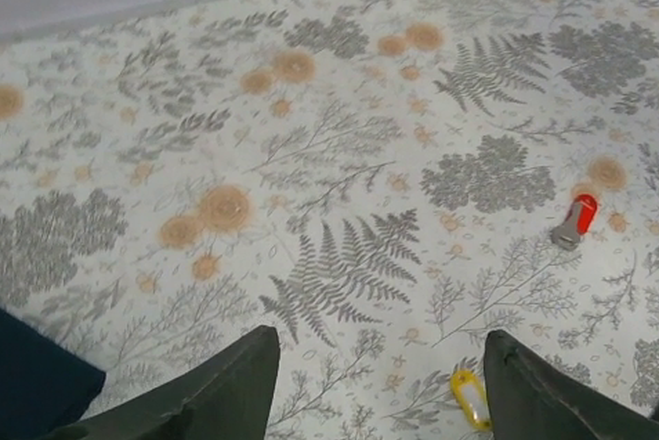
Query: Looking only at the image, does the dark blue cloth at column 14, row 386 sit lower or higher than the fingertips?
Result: In the image, the dark blue cloth at column 14, row 386 appears lower than the fingertips.
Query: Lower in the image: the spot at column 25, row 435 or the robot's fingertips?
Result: In the image, the spot at column 25, row 435 appears lower than the robot's fingertips.
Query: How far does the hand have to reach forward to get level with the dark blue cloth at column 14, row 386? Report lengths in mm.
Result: The dark blue cloth at column 14, row 386 lies ahead of the gripper tips, along the gripper axis, by 83 millimetres.
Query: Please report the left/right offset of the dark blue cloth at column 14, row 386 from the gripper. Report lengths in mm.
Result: The horizontal offset in the image from the tool tip to the dark blue cloth at column 14, row 386 is 238 millimetres left.
